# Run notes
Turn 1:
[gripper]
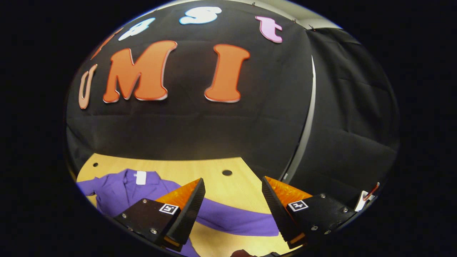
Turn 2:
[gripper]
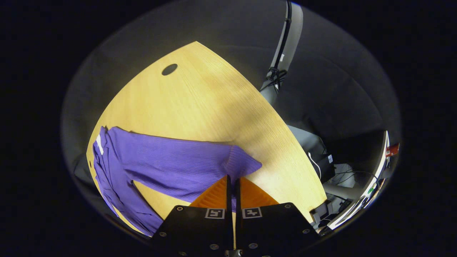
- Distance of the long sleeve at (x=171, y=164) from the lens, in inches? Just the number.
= 7.3
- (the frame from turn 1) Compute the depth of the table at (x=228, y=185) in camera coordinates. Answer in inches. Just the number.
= 18.6
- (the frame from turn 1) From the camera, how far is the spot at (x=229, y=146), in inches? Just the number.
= 25.2
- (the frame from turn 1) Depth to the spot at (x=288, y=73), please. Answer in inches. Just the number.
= 19.2
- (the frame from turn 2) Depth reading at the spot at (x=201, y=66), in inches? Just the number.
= 9.7
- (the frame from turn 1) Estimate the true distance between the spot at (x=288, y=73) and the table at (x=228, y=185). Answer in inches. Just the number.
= 28.2
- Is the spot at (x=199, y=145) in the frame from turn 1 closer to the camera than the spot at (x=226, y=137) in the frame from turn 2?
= no
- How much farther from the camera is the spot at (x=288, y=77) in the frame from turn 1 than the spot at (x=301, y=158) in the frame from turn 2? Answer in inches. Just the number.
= 13.3
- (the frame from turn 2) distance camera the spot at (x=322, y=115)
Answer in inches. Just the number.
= 21.7
